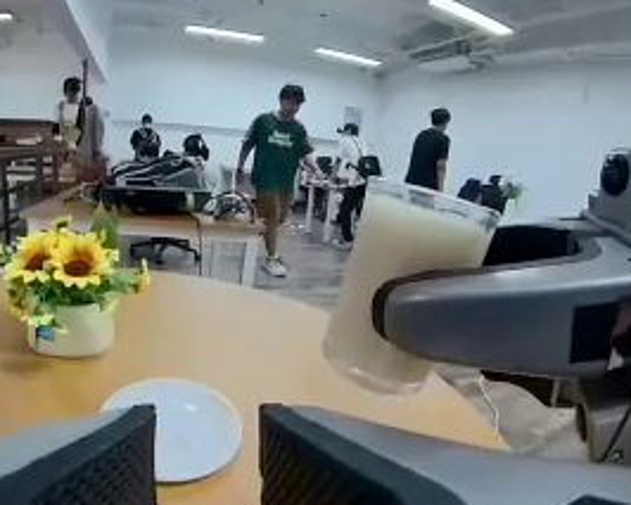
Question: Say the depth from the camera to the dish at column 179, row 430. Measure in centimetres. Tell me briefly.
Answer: Roughly 33.1 cm from the viewpoint.

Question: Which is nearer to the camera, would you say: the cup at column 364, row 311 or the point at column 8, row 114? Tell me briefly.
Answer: The cup at column 364, row 311.

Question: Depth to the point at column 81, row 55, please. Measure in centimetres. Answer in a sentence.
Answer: It's 325.0 cm away.

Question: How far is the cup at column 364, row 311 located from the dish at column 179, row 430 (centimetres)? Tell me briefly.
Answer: About 29.3 cm, straight-line.

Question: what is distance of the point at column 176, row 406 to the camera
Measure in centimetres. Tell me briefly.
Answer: Estimated at 36.2 cm.

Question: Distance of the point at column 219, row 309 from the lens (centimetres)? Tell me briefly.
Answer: About 64.8 cm from the camera.

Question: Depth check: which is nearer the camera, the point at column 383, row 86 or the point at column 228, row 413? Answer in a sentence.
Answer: Pretty sure it's the point at column 228, row 413.

